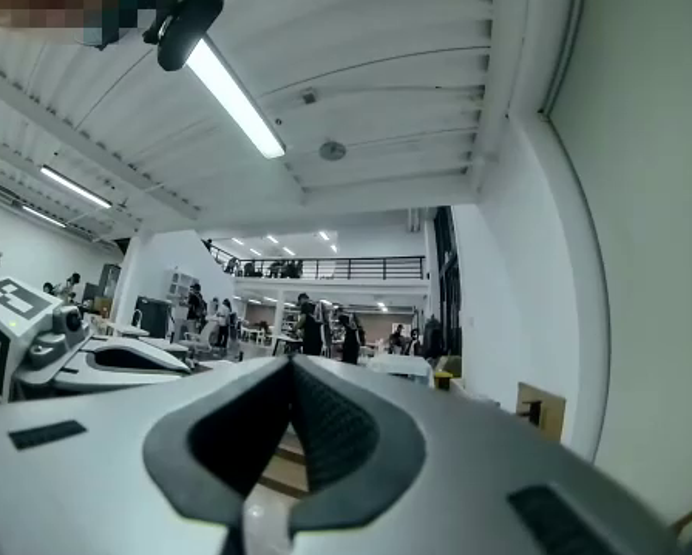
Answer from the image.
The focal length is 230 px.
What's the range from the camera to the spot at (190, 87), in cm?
Approx. 115.4 centimetres
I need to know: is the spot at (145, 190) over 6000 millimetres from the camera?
No
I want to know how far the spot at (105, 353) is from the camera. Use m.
Approx. 0.137 metres
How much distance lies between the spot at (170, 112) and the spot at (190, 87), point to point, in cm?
Approx. 39.8 centimetres
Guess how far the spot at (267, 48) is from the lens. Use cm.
Approx. 97.9 centimetres
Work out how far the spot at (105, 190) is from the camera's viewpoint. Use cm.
Approx. 239.7 centimetres
